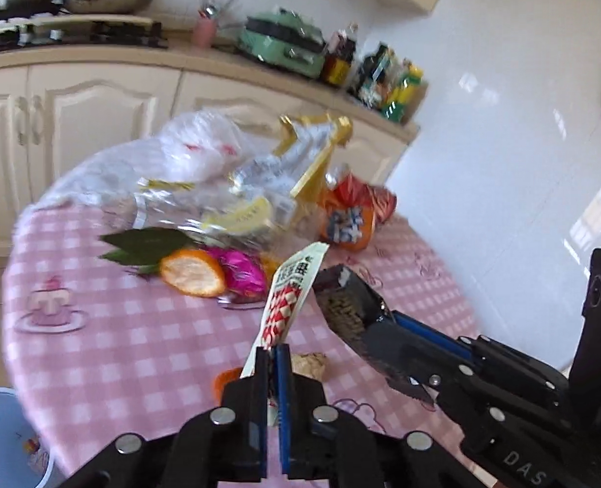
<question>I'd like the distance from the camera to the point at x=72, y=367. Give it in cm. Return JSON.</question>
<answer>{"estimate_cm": 14}</answer>
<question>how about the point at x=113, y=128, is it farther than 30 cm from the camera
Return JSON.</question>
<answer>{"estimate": true}</answer>
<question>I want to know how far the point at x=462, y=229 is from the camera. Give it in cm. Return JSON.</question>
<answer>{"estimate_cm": 89}</answer>
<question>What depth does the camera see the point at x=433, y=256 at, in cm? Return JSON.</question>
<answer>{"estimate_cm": 48}</answer>
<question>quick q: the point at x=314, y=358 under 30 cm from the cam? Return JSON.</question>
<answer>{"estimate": true}</answer>
